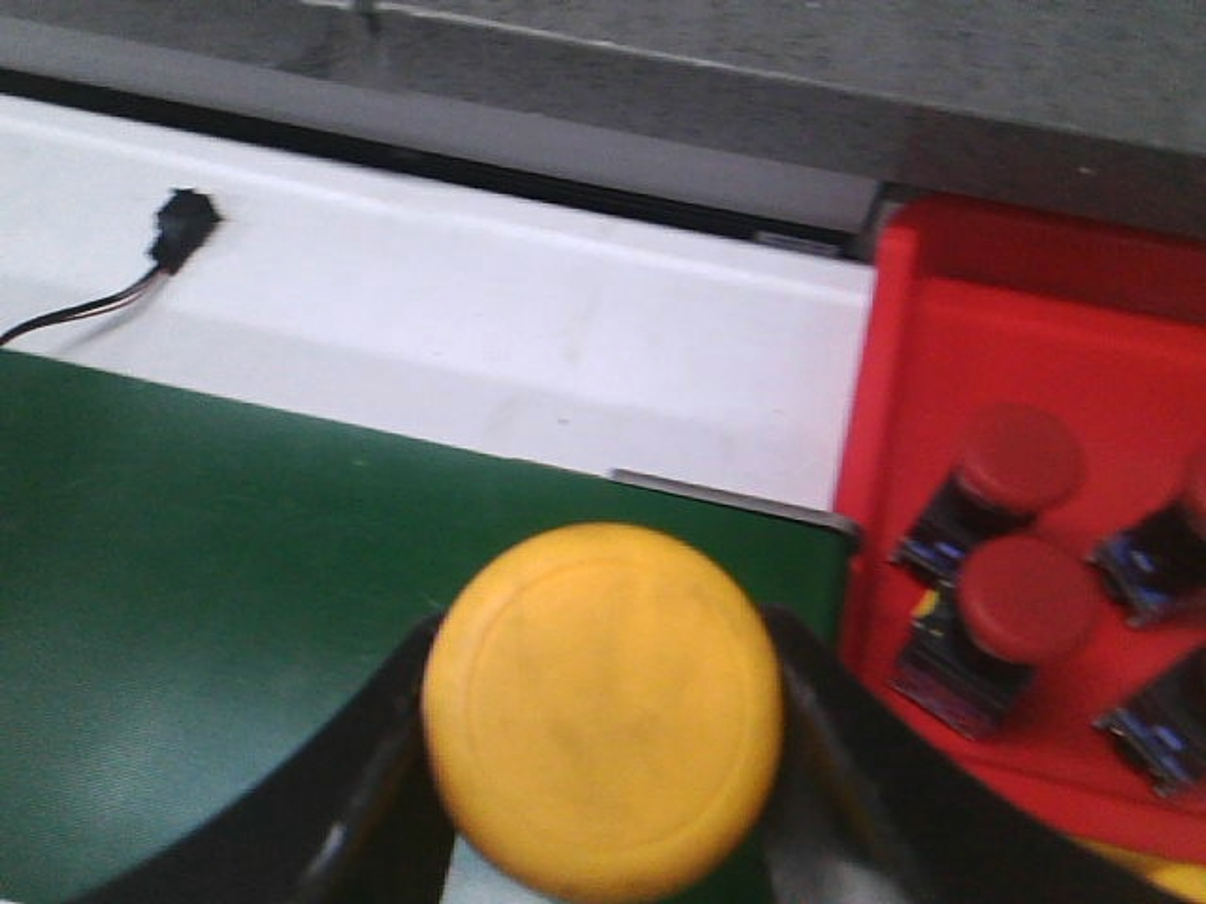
From the camera's viewpoint, the farther of the yellow button seen at (605, 697) and the red button seen at (1027, 597) is the red button.
